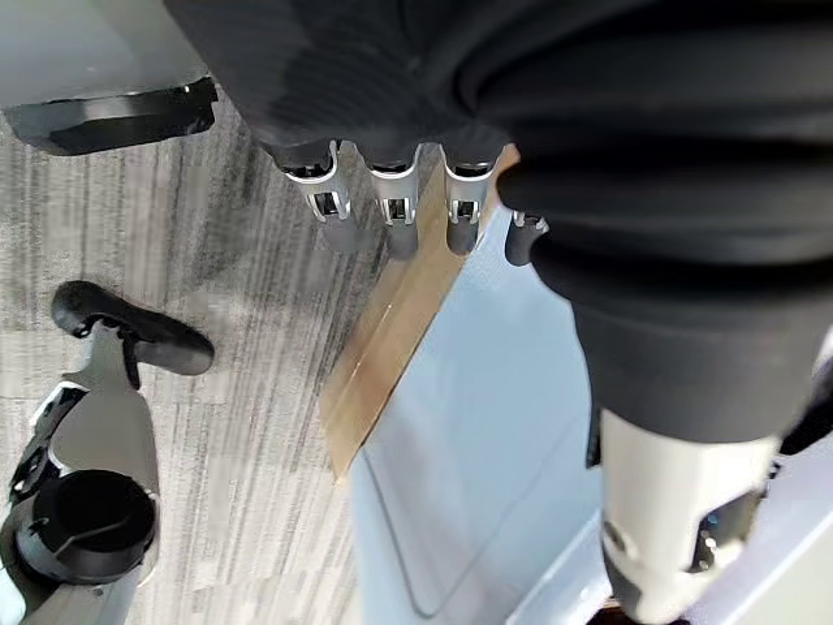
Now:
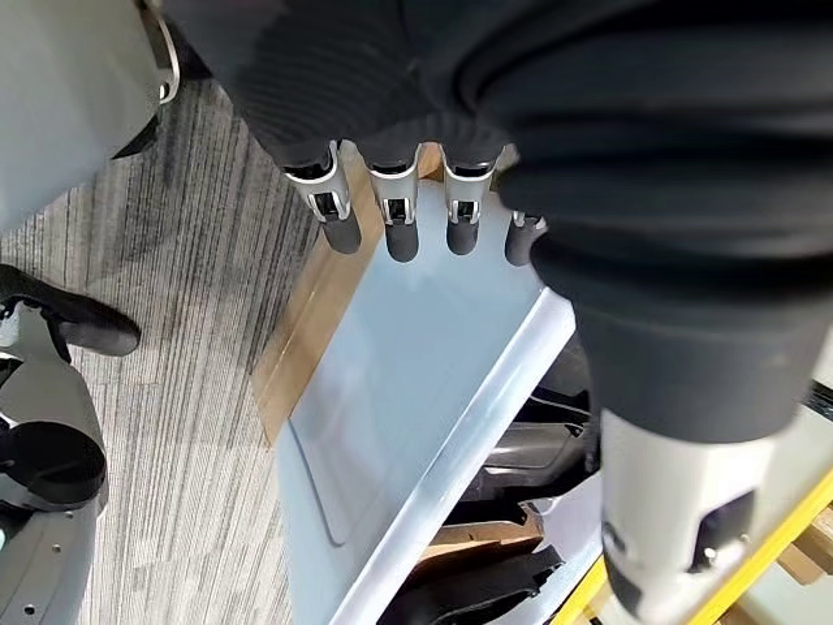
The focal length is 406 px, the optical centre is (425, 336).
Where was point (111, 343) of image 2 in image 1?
[185, 361]
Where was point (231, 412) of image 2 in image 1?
[296, 433]
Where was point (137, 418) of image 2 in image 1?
[206, 438]
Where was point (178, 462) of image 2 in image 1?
[243, 485]
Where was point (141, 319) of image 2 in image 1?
[215, 338]
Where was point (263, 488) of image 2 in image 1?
[324, 515]
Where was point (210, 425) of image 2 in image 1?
[275, 446]
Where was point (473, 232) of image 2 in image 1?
on the gripper
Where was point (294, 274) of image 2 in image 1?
[366, 292]
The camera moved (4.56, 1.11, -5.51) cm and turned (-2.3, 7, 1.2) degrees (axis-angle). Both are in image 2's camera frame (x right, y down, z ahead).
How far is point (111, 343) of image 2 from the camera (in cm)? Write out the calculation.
In image 1: (185, 361)
Lens distortion: small
With the camera's turn undone = (185, 361) rotated by (2.3, -7, -1.2) degrees = (114, 352)
Shift in y = 352 - 343 = 9 px, too small to triangulate
Depth by eye ≈ 58.6 cm
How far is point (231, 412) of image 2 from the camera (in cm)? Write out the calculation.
In image 1: (296, 433)
Lens distortion: small
With the camera's turn undone = (296, 433) rotated by (2.3, -7, -1.2) degrees = (242, 423)
Shift in x = 242 - 231 = 11 px
Pixels from centre = 242 - 425 = -183 px
Depth = (focal length × move right - pixels from centre × move ahead) / shift = (406 × 4.56 - (-183) × (-5.51)) / 11 = (1851.36 - 1008.33) / 11 = 843.03 / 11 = 76.6 cm
